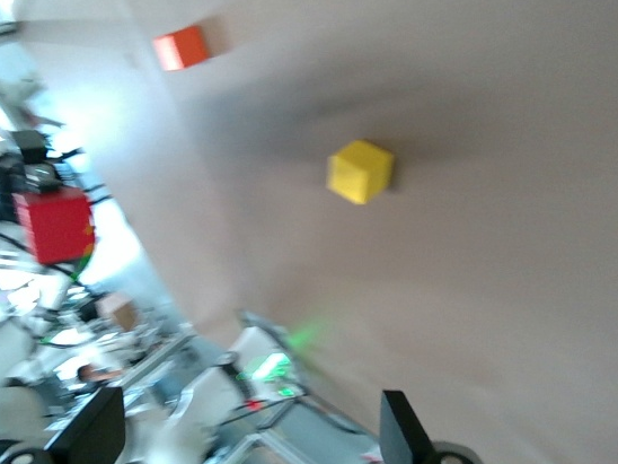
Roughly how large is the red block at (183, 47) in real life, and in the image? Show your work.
Real size ≈ 7.4 cm
Edges: (158, 56), (204, 41)
Size in the image = sqrt((204 - 158)^2 + (56 - 41)^2) = 48 px
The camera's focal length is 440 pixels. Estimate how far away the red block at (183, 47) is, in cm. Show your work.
Depth = focal length * real size / size in the image = 440 * 7.4 / 48 = 67.8 cm
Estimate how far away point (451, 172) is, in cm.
45.6
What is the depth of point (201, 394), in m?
0.995
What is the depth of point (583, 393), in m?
0.482
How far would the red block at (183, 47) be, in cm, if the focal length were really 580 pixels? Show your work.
Depth = focal length * real size / size in the image = 580 * 7.4 / 48 = 89.4 cm
